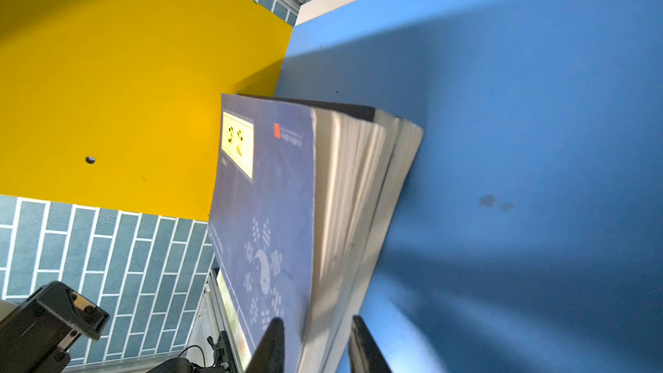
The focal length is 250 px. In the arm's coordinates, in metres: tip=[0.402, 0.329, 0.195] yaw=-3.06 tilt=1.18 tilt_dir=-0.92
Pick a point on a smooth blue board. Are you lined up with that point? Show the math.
Smooth blue board: at (508, 49)
Where the gripper would land if it went straight down: (309, 330)
Offset right in the picture ≈ 0.078 m
Offset up in the picture ≈ 0.082 m
Picture right, in the arm's axes = (cos(yaw), sin(yaw)) = (cos(-3.06), sin(-3.06)) = (-0.997, -0.082)
Picture up, in the arm's axes = (-sin(yaw), cos(yaw)) = (0.082, -0.997)
Move = offset right · picture right + offset up · picture up = 0.078 · (-0.997, -0.082) + 0.082 · (0.082, -0.997) = (-0.071, -0.088) m
New position = tip + move = (0.402, 0.329) + (-0.071, -0.088) = (0.331, 0.241) m
Length of the move = √((-0.071)² + (-0.088)²) = 0.113 m
Lined up (within 0.02 m)? 0.113 ≥ 0.02, so no
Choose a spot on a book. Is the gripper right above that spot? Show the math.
Book: at (314, 162)
Where the gripper would land if it went straight down: (309, 330)
Offset right in the picture ≈ 0.026 m
Offset up in the picture ≈ 0.049 m
Picture right, in the arm's axes = (cos(yaw), sin(yaw)) = (cos(-3.06), sin(-3.06)) = (-0.997, -0.082)
Picture up, in the arm's axes = (-sin(yaw), cos(yaw)) = (0.082, -0.997)
Move = offset right · picture right + offset up · picture up = 0.026 · (-0.997, -0.082) + 0.049 · (0.082, -0.997) = (-0.022, -0.051) m
New position = tip + move = (0.402, 0.329) + (-0.022, -0.051) = (0.380, 0.278) m
Length of the move = √((-0.022)² + (-0.051)²) = 0.056 m
Lined up (within 0.02 m)? 0.056 ≥ 0.02, so no
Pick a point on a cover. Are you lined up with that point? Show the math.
Cover: at (265, 187)
Where the gripper would land if it went straight down: (309, 330)
Offset right in the picture ≈ -0.024 m
Offset up in the picture ≈ 0.060 m
Picture right, in the arm's axes = (cos(yaw), sin(yaw)) = (cos(-3.06), sin(-3.06)) = (-0.997, -0.082)
Picture up, in the arm's axes = (-sin(yaw), cos(yaw)) = (0.082, -0.997)
Move = offset right · picture right + offset up · picture up = -0.024 · (-0.997, -0.082) + 0.060 · (0.082, -0.997) = (0.029, -0.058) m
New position = tip + move = (0.402, 0.329) + (0.029, -0.058) = (0.431, 0.271) m
Length of the move = √(0.029² + (-0.058)²) = 0.065 m
Lined up (within 0.02 m)? 0.065 ≥ 0.02, so no
